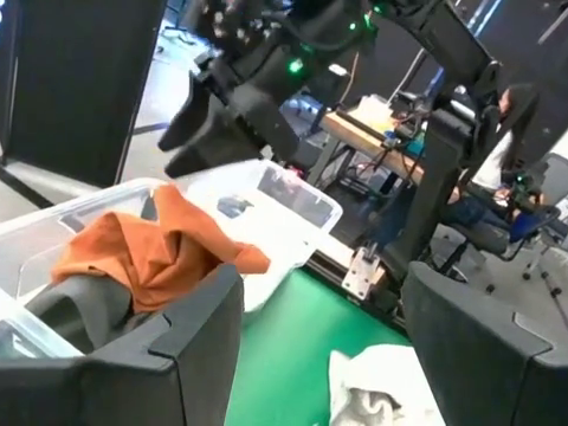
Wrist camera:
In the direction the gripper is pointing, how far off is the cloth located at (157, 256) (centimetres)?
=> About 24.6 centimetres.
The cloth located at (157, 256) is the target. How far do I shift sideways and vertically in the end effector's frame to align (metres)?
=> Left: 0.139 metres and down: 0.111 metres.
